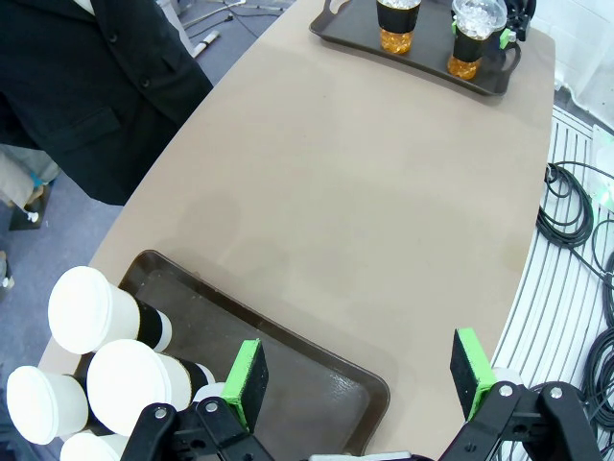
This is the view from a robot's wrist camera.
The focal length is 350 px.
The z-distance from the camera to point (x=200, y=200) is five hundred ten millimetres.
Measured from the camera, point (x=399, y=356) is four hundred three millimetres away.
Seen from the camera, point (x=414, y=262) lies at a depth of four hundred forty-two millimetres.
